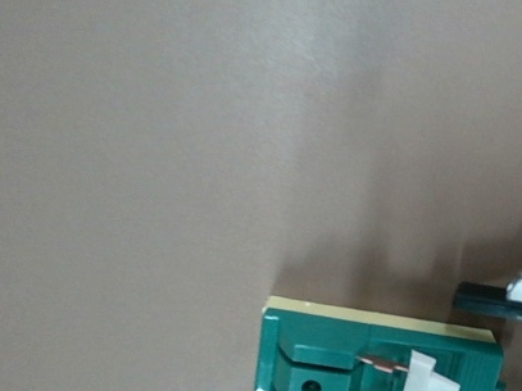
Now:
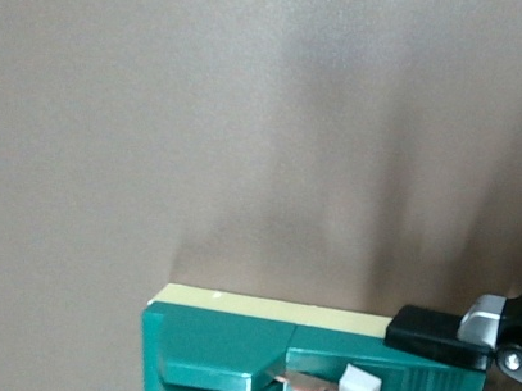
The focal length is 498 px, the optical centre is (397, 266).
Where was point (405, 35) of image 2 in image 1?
[448, 123]
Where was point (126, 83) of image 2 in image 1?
[252, 154]
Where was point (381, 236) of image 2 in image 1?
[428, 259]
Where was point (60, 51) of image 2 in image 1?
[208, 133]
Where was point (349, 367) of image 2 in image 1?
[413, 351]
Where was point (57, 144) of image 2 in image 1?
[196, 196]
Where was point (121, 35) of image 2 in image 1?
[252, 122]
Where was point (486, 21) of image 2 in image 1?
[501, 114]
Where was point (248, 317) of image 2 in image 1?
[335, 318]
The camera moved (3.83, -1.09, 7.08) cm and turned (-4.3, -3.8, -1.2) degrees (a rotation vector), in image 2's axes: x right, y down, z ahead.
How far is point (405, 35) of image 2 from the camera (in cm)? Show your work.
Match in image 1: (448, 123)
Lens distortion: small
Corrected for the turn = (448, 123) rotated by (4.3, 3.8, 1.2) degrees = (487, 81)
Parallax in x = 487 − 405 = 82 px
Pixels from centre = 487 − 397 = 90 px
Depth = (focal length × move right − pixels from centre × move ahead) / parallax = (498 × 3.83 − 90 × 7.08) / 82 = (1907.34 − 637.2) / 82 = 1270.14 / 82 = 15.5 cm
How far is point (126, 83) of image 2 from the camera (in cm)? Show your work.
Match in image 1: (252, 154)
Lens distortion: small
Corrected for the turn = (252, 154) rotated by (4.3, 3.8, 1.2) degrees = (287, 114)
Parallax in x = 287 − 126 = 161 px
Pixels from centre = 287 − 397 = -110 px
Depth = (focal length × move right − pixels from centre × move ahead) / parallax = (498 × 3.83 − (-110) × 7.08) / 161 = (1907.34 − (-778.8)) / 161 = 2686.14 / 161 = 16.7 cm
